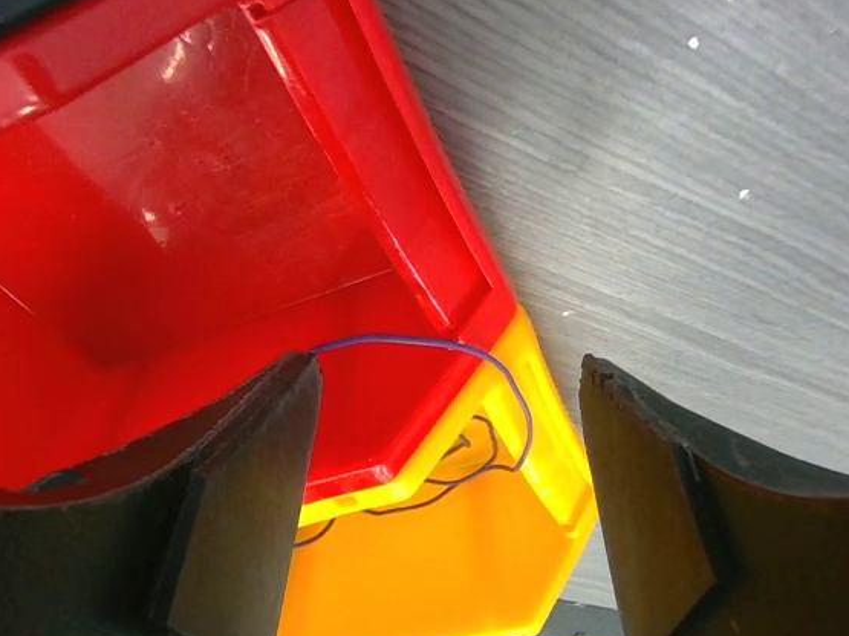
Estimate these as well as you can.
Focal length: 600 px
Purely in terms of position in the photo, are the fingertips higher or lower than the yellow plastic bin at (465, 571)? Higher.
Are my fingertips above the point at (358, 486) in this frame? Yes.
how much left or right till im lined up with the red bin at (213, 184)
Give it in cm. 7.2 to the left
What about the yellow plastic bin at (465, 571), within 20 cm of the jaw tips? Yes.
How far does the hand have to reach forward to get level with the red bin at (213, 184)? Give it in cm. 6.1
